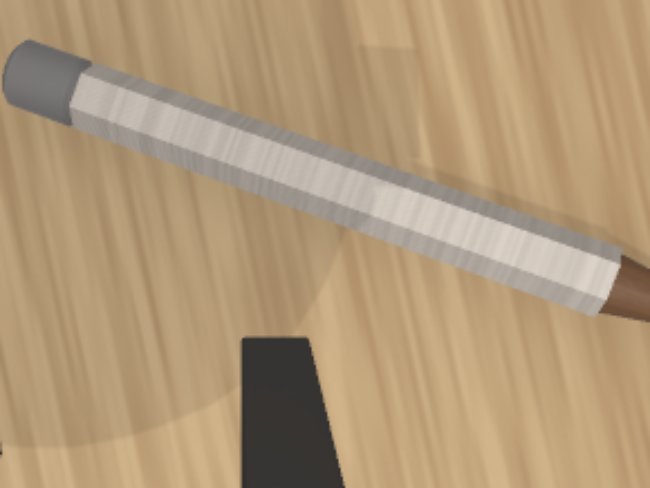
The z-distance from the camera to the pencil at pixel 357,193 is 15.0 centimetres.
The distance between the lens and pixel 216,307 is 16.1 centimetres.
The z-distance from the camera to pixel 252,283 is 16.1 centimetres.
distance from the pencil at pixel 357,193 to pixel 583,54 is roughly 3.8 centimetres
